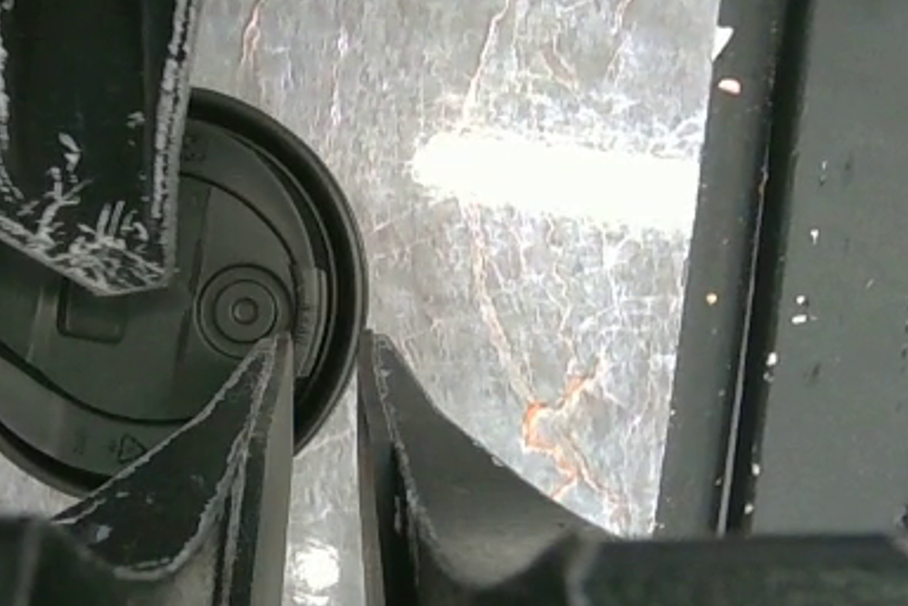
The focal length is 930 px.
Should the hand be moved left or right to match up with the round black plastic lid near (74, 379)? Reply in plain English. To grasp the round black plastic lid near (74, 379), the jaws have to slide left.
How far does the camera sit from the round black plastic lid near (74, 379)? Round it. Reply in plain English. From the lens, the round black plastic lid near (74, 379) is about 7 in away.
